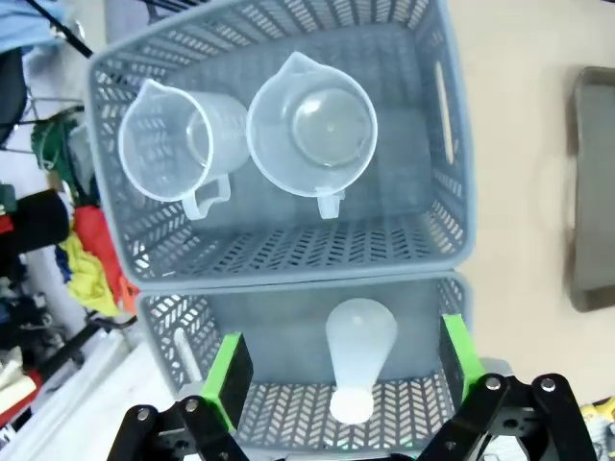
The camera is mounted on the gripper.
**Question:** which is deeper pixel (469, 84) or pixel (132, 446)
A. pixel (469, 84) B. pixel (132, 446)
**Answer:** A

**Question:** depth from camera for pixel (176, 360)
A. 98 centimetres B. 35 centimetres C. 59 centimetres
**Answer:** B

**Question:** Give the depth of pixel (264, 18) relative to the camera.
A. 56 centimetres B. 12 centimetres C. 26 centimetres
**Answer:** C

